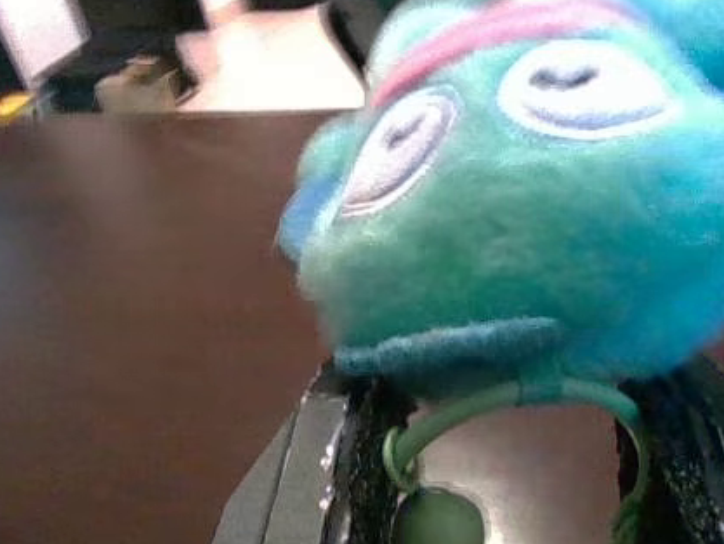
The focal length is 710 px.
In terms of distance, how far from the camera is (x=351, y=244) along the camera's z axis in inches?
3.44

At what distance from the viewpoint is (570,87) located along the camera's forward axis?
87 mm

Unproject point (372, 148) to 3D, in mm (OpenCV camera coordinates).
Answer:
(2, -18, 102)

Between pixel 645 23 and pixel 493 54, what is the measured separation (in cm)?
2.9

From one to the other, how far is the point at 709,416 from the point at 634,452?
0.047 ft

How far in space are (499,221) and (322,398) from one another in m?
0.029

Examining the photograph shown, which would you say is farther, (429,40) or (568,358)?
(429,40)

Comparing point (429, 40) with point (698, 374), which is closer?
point (698, 374)

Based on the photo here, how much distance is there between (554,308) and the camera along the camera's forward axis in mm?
75

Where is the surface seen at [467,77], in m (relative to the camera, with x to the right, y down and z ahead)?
(0.015, -0.027, 0.097)

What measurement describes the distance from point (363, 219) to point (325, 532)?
0.123 ft

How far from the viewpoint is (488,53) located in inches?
3.96

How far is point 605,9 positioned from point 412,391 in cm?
6.8

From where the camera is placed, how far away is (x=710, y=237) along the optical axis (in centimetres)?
7.3

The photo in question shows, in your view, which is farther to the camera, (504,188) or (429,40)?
(429,40)

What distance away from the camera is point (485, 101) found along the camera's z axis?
90 millimetres

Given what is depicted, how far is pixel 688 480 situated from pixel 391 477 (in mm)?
35

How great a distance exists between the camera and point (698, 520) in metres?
0.067

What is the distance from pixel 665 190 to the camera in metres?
0.073

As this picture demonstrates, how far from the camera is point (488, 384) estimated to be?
3.20 inches

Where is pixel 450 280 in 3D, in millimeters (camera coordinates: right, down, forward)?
(10, 1, 79)
